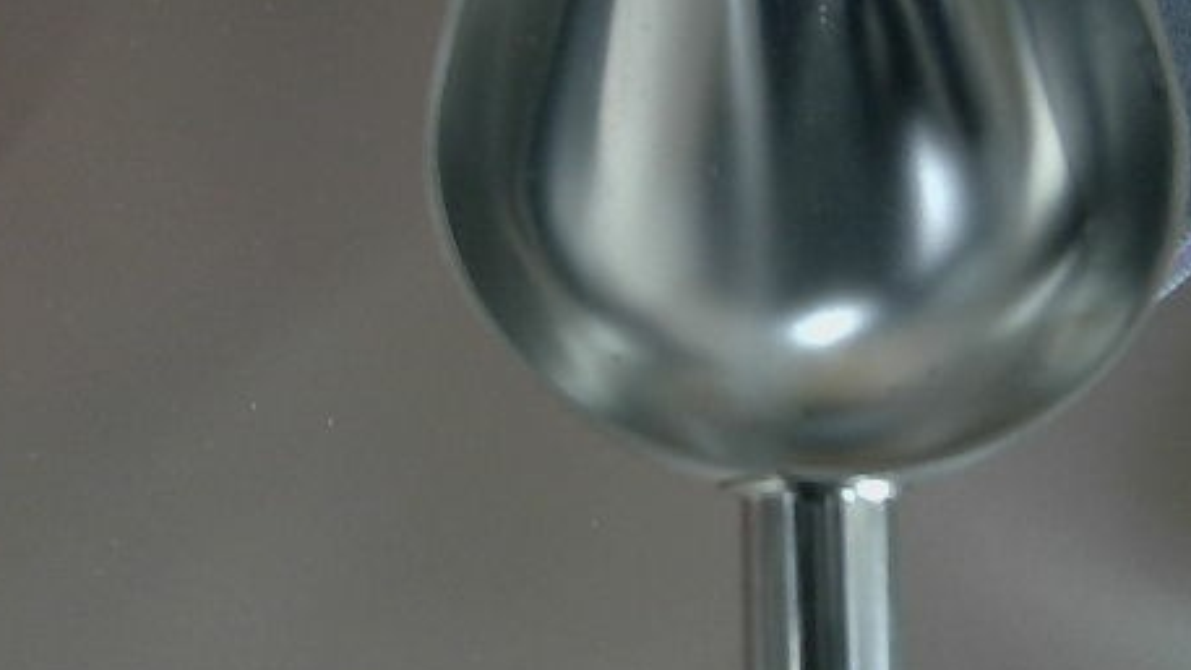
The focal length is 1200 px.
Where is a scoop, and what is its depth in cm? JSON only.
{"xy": [809, 142], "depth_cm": 10.7}
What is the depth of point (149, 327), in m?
0.361
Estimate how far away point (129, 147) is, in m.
0.347
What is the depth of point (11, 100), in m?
0.341
